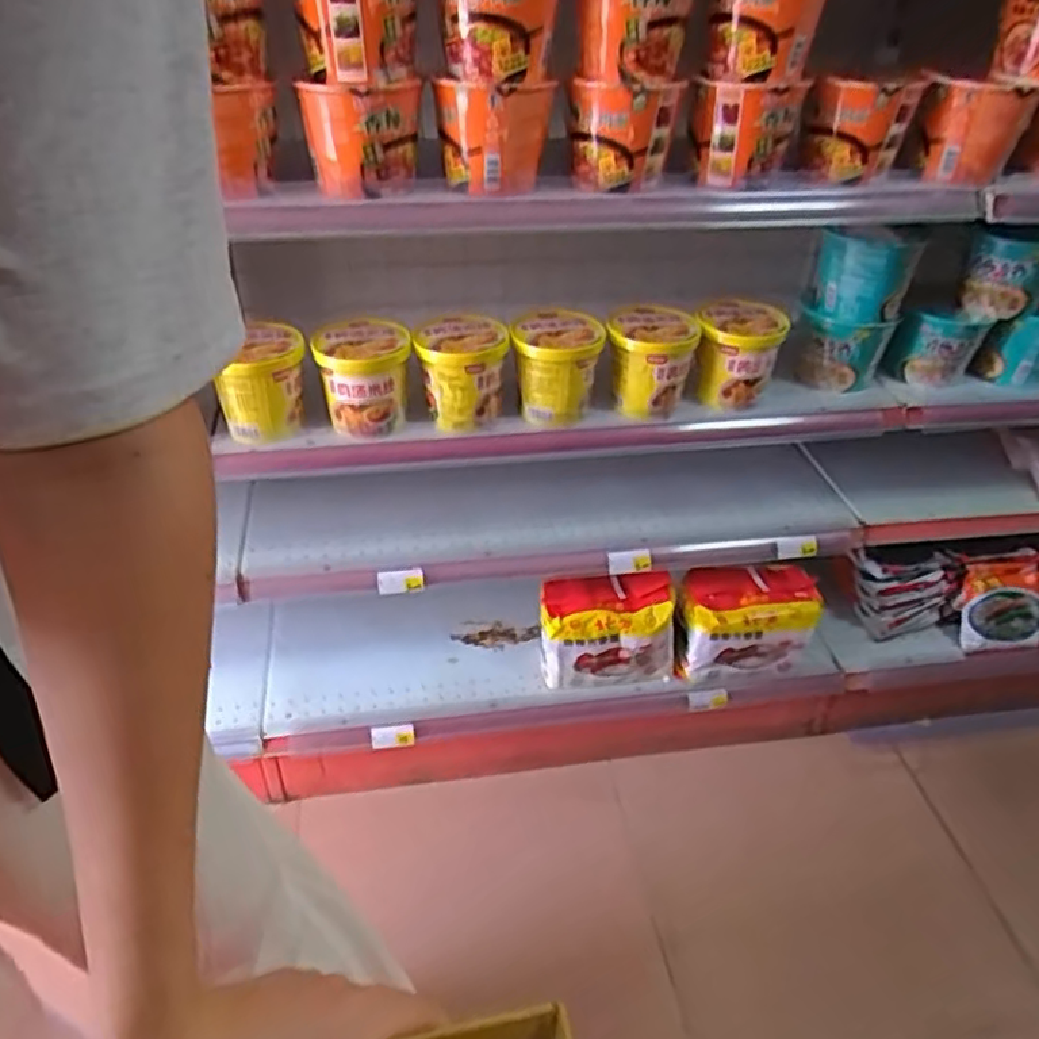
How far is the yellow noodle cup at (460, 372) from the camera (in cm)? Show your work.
Edges: (460, 313), (460, 431)
Real span: about 14.4 cm
Span in the image = 431 - 313 = 118 px
Focal length: about 810 px
Depth = focal length * real span / span in the image = 810 * 14.4 / 118 = 98.8 cm
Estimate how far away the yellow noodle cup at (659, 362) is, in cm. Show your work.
Edges: (647, 304), (647, 419)
Real span: about 14.5 cm
Span in the image = 419 - 304 = 115 px
Depth = focal length * real span / span in the image = 810 * 14.5 / 115 = 102.1 cm
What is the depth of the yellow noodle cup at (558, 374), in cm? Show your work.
Edges: (556, 308), (556, 425)
Real span: about 14.5 cm
Span in the image = 425 - 308 = 117 px
Depth = focal length * real span / span in the image = 810 * 14.5 / 117 = 100.4 cm
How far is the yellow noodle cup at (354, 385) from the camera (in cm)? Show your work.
Edges: (360, 318), (360, 438)
Real span: about 14.4 cm
Span in the image = 438 - 318 = 120 px
Depth = focal length * real span / span in the image = 810 * 14.4 / 120 = 97.2 cm
